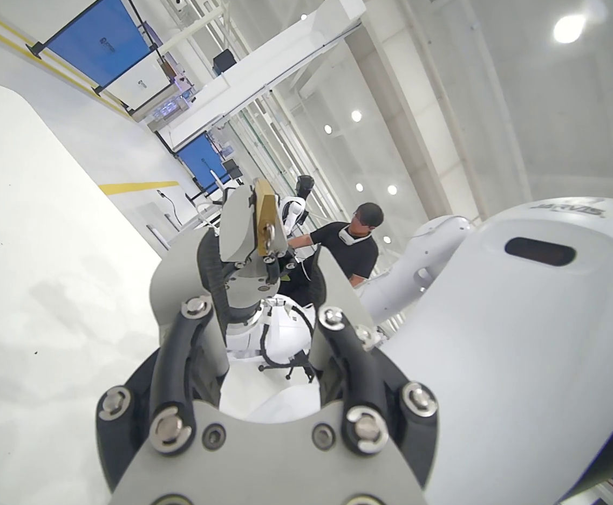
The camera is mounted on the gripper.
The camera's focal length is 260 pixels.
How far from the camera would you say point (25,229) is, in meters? 0.290 meters
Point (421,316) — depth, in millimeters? 344 millimeters
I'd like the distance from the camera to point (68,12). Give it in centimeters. 201.7 centimeters
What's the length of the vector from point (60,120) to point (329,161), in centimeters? 588.0 centimeters
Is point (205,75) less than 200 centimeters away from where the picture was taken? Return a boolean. false
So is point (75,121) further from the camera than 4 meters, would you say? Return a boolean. false
